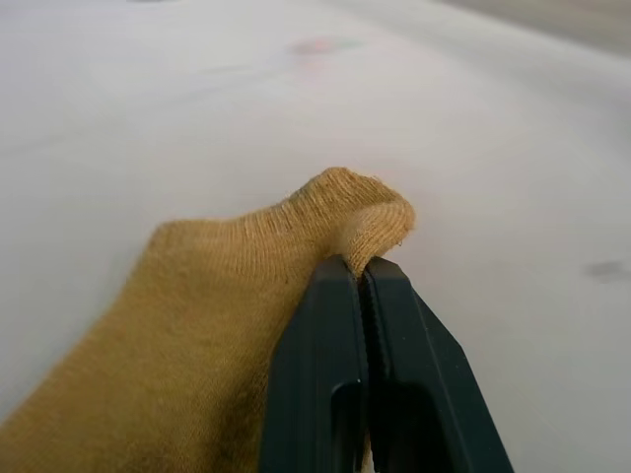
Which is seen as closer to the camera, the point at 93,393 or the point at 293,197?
the point at 93,393

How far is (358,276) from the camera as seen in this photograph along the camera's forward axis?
0.08 meters

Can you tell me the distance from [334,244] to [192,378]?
4.9cm

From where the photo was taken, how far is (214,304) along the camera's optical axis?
0.330ft

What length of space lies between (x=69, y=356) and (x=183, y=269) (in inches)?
1.31

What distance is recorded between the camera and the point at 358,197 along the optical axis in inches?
4.72

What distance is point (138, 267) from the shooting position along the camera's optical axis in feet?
0.35

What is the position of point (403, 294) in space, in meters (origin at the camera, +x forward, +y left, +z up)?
(0.073, -0.016, -0.011)

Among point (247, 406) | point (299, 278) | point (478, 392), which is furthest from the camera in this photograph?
point (299, 278)

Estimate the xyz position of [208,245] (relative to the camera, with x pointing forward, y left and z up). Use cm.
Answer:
(11.3, 3.1, -0.2)

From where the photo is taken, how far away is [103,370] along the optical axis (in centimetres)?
8.4

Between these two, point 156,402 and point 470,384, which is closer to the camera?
point 470,384

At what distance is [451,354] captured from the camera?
6.3 centimetres

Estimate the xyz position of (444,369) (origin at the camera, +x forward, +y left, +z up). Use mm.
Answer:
(60, -20, -21)

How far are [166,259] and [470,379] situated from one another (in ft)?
0.27

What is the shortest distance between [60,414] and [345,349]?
0.06 m

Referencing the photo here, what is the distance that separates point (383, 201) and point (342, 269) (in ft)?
0.15

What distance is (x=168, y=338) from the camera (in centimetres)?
9.2

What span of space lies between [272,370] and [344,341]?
12mm

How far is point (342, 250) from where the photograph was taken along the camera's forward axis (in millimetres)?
94

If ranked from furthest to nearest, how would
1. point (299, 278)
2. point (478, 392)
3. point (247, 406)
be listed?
point (299, 278)
point (247, 406)
point (478, 392)

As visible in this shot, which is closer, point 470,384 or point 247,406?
point 470,384

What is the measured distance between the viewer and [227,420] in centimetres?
7.8
